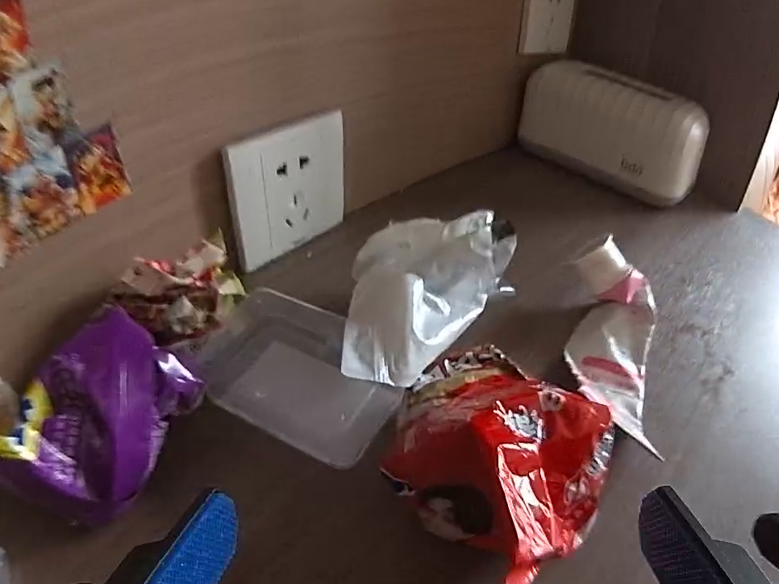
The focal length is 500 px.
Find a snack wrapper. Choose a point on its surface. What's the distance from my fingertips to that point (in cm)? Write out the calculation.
Where the fingertips would meet: pixel (429, 490), depth ≈ 13.1 cm
Snack wrapper: pixel (501, 459), depth ≈ 14.3 cm
Ahead = object depth − fingertip depth = 14.3 − 13.1 = 1.2 cm
Right of the fingertips ≈ 2.1 cm
Down from the fingertips ≈ -0.6 cm
Straight-line distance = √(ahead² + right² + down²) = √(1.2² + 2.1² + (-0.6)²) = 2.5 cm
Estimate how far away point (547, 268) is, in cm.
32.2
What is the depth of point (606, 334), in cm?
26.6
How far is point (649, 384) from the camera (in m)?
0.25
